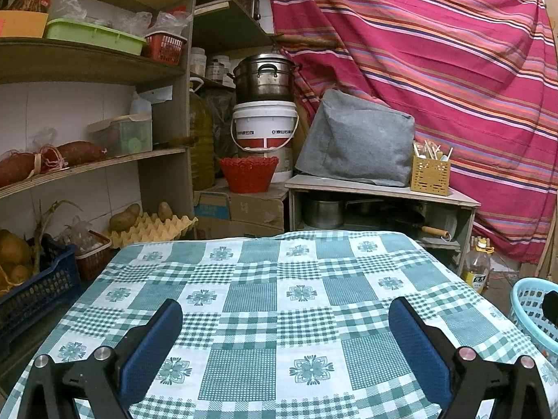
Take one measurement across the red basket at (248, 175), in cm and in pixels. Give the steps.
True size ≈ 18.3 cm
Edges: (225, 176), (273, 174)
Apparent size = √((273 - 225)² + (176 - 174)²) = 48 px
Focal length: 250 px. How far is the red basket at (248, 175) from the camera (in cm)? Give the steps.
Depth = focal length · true size / apparent size = 250 · 18.3 / 48 = 95.3 cm
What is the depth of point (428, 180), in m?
0.82
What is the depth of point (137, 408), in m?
0.18
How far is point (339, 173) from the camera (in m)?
1.02
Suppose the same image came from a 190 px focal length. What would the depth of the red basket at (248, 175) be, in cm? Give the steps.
Depth = focal length · true size / apparent size = 190 · 18.3 / 48 = 72.4 cm
